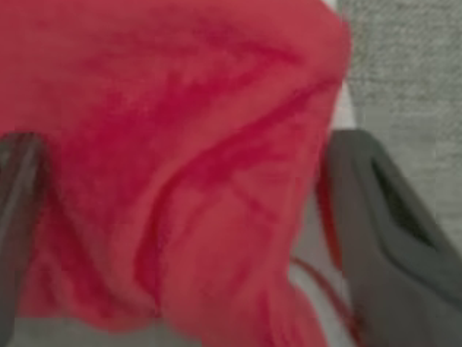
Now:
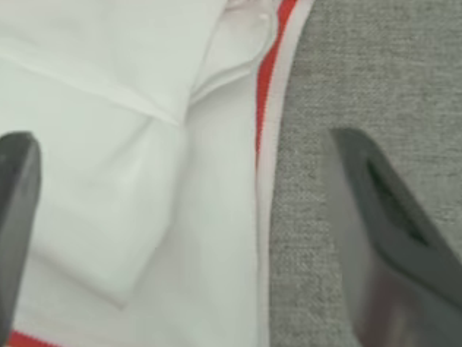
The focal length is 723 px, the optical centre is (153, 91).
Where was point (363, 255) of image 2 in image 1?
on the gripper
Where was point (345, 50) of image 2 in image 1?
out of view
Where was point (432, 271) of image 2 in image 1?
on the gripper
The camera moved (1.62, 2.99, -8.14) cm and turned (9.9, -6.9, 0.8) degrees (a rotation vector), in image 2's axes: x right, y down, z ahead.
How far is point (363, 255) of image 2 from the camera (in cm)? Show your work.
In image 1: it moves with the camera, so can't triangulate
Estimated depth ≈ 8.6 cm
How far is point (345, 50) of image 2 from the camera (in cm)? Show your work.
In image 1: out of view, so can't triangulate
Estimated depth ≈ 18.6 cm
